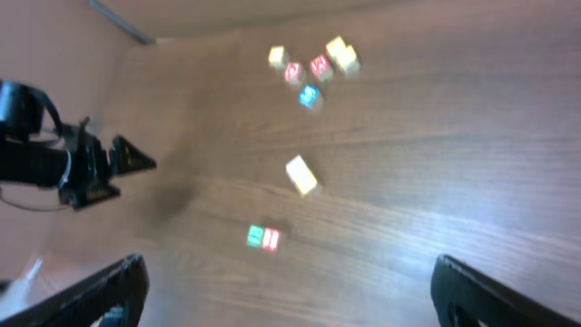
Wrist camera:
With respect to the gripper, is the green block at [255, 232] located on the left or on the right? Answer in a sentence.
To reach the green block at [255, 232], the hand has to go left.
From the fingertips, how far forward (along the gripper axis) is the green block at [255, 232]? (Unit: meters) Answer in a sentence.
Measured along the approach axis, the fingertips are short of the green block at [255, 232] by 0.326m.
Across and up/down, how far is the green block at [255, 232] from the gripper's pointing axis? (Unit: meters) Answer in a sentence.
To line the gripper up with the green block at [255, 232] in its own frame, it should move 0.056m left and 0.238m down.
